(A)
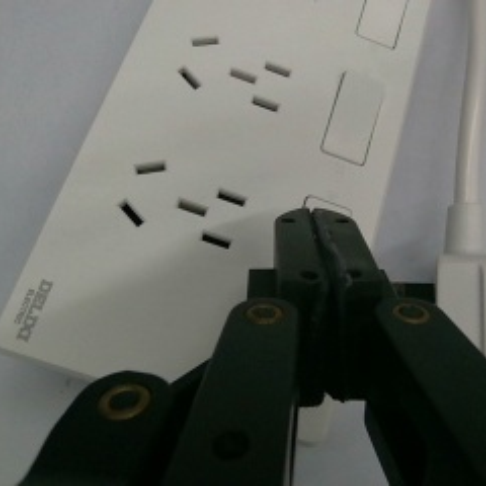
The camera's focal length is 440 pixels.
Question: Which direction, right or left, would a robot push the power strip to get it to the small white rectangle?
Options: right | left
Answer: right

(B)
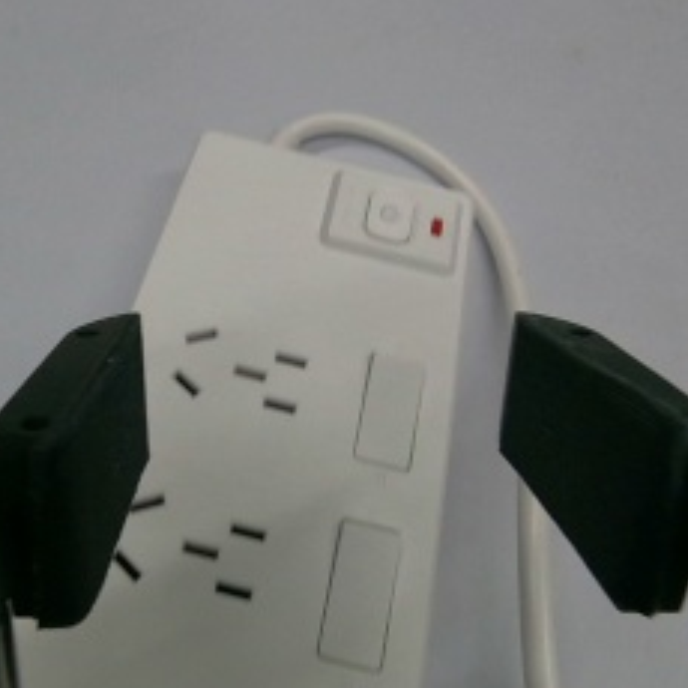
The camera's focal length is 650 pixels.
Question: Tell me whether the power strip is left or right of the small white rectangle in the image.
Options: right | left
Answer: left

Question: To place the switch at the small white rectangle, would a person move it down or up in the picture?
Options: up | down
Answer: down

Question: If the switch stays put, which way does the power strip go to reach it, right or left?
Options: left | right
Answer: right

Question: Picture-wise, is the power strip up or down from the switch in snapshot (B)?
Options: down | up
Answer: down

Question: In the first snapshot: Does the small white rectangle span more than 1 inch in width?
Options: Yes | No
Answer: No

